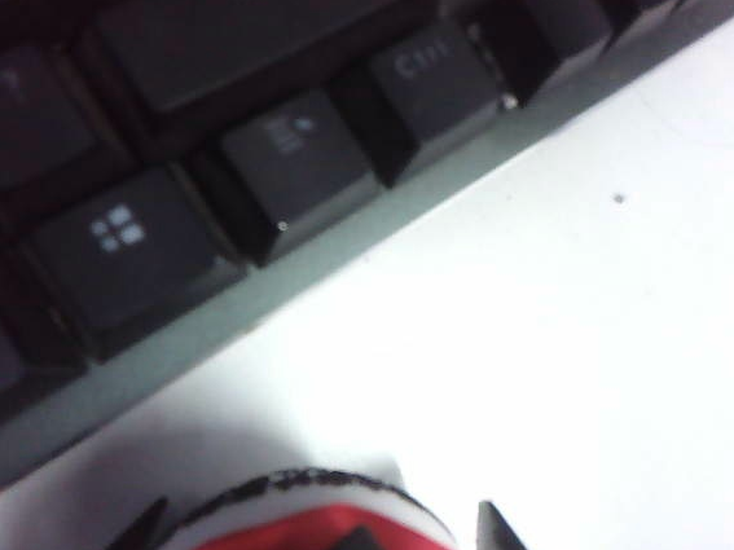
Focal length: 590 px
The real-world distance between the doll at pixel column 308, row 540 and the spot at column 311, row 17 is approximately 7cm.
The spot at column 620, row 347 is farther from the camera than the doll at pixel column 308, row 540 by 6cm.
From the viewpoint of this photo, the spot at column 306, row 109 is 8cm away.
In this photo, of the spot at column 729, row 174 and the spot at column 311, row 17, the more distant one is the spot at column 729, row 174.
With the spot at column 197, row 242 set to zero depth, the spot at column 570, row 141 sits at 6cm.
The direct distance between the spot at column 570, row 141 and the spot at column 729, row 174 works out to 5cm.
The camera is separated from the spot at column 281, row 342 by 11cm.
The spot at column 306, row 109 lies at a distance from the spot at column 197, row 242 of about 2cm.
